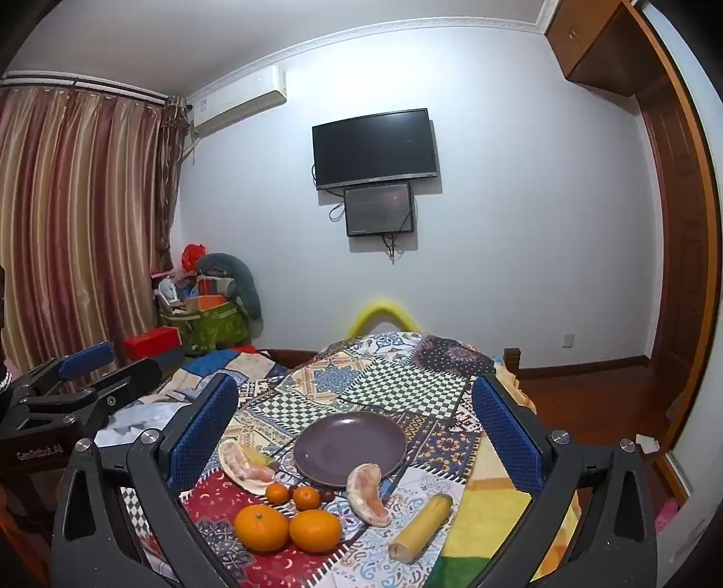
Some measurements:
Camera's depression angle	12 degrees
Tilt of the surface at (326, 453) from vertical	88 degrees
